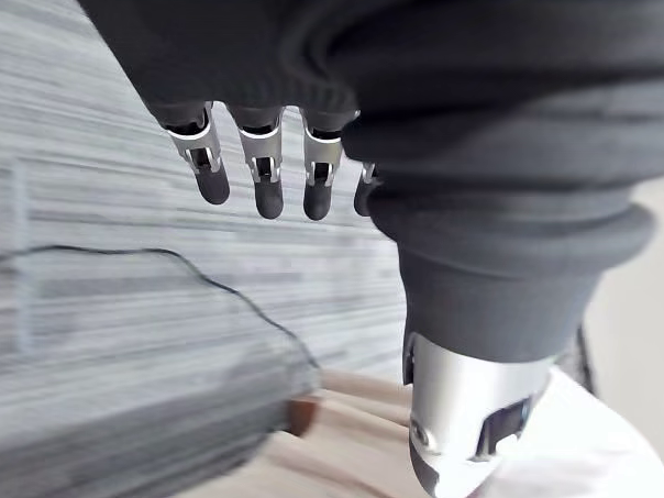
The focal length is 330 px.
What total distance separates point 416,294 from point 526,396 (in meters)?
0.035

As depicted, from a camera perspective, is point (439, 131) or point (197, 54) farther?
point (197, 54)

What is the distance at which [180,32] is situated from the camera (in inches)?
2.65

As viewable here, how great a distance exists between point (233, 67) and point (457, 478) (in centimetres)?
12.7

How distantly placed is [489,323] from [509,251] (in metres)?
0.017

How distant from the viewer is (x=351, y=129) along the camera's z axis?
68mm

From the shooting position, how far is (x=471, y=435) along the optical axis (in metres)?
0.084

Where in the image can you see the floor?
[74, 151]

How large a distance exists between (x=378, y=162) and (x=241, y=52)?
0.120 ft

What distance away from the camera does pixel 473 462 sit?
9.3 centimetres

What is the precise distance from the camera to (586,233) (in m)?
0.055

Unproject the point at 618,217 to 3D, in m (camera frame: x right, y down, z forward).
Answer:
(0.048, -0.005, 0.056)

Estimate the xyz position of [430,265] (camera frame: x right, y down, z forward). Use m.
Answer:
(0.020, 0.003, 0.067)

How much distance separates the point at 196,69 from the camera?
8.0 cm

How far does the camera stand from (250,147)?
17.2 centimetres

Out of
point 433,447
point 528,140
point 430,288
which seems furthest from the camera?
point 433,447

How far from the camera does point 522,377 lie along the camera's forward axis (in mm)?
71
